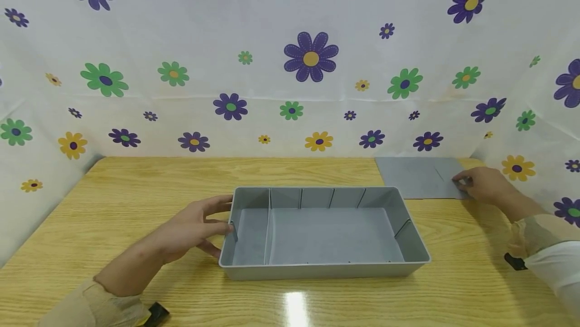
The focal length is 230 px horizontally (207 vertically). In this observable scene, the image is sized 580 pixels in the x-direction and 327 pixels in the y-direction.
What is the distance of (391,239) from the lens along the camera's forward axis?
1.448 feet

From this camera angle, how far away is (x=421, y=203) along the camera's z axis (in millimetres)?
515

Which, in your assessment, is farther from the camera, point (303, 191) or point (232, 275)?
point (303, 191)

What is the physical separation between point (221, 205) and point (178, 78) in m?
0.276

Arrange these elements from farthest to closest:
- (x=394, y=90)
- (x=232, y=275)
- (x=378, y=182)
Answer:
1. (x=378, y=182)
2. (x=394, y=90)
3. (x=232, y=275)

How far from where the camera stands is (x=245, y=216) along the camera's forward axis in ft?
1.527

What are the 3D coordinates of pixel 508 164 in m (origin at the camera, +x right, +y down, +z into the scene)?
(0.491, 0.003, 0.544)

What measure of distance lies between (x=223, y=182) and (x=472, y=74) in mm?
585

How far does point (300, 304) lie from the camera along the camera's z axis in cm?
35.5

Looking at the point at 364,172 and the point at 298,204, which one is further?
the point at 364,172

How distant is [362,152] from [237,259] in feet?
1.333

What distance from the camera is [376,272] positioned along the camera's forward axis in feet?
1.303

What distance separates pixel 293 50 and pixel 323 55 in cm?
5.6

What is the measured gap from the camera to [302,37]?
0.397 metres

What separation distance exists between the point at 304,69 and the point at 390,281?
0.442m

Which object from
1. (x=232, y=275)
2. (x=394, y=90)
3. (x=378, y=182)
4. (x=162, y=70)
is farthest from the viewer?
(x=378, y=182)

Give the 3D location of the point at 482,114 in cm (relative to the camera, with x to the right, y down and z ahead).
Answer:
(42.0, -12.5, 53.1)

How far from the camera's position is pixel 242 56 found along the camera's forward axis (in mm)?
423

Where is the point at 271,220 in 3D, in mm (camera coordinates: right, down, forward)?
(-56, 125, 460)

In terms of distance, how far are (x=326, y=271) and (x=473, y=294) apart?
0.241 m

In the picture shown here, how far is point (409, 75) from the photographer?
1.551ft

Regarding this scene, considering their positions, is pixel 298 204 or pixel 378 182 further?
pixel 378 182

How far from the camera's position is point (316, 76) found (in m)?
0.449
